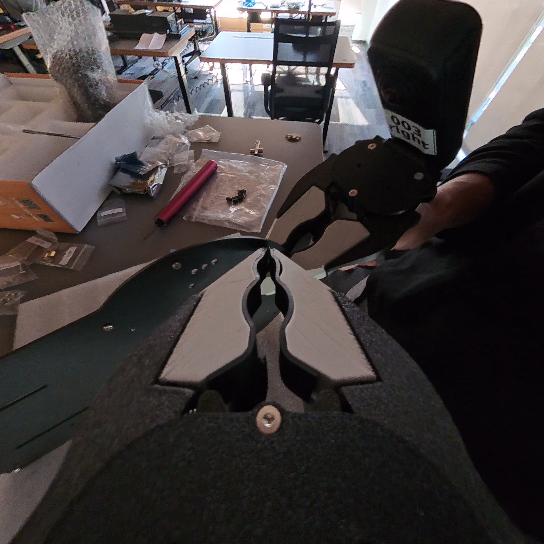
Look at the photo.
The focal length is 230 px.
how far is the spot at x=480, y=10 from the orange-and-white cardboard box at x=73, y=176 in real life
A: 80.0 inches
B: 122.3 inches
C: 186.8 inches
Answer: B
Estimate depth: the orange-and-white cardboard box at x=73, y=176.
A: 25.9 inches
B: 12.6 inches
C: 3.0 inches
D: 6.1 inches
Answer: B
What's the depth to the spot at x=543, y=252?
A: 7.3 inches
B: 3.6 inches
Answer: A
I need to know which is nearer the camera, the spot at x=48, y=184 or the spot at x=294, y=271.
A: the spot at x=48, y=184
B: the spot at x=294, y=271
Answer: B
